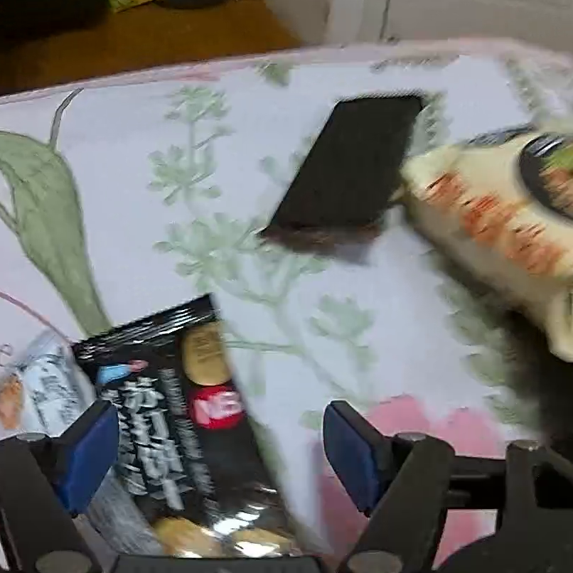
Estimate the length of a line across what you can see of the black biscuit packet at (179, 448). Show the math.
Actual span ≈ 5.1 cm
Opposite edges: (116, 471), (250, 424)
Span in the image = √((250 − 116)² + (471 − 424)²) = 142 px
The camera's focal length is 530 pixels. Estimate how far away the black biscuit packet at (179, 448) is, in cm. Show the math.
Depth = focal length × actual span ÷ span in the image = 530 × 5.1 ÷ 142 = 19.0 cm
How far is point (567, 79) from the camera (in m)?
0.39
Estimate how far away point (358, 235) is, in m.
0.26
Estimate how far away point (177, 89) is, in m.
0.35
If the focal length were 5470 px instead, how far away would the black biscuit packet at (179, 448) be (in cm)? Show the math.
Depth = focal length × actual span ÷ span in the image = 5470 × 5.1 ÷ 142 = 196.5 cm
